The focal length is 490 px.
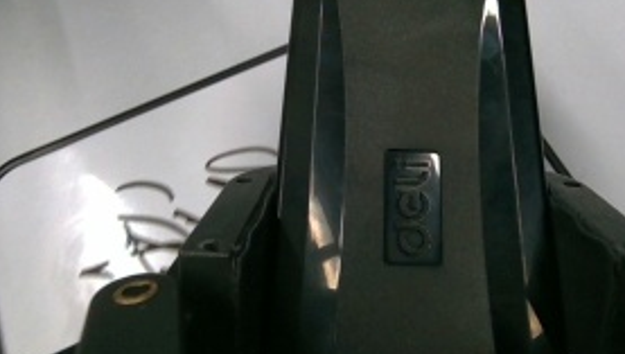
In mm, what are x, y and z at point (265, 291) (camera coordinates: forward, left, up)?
(77, 7, -18)

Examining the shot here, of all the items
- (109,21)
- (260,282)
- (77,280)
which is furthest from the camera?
(109,21)

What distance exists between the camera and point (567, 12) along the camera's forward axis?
0.528 ft

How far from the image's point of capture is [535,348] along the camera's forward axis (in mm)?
71

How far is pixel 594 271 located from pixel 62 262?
13.5 centimetres

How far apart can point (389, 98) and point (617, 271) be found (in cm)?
4.2

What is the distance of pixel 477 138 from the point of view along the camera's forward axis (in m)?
0.078

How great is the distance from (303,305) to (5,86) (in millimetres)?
149

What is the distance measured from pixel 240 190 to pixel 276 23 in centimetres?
10.1

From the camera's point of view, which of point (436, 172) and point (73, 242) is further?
point (73, 242)

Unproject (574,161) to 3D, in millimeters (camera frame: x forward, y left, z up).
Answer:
(141, -79, 5)

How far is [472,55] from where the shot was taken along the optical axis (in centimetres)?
8.2

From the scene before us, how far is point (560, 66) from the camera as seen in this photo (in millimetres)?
153

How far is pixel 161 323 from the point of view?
0.059m

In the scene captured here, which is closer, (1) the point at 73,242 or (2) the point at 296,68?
(2) the point at 296,68

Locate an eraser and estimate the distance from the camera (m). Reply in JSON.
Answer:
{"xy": [398, 190], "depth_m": 0.077}

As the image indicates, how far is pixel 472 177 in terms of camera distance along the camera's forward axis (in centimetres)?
7.7

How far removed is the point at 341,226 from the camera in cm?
7.7
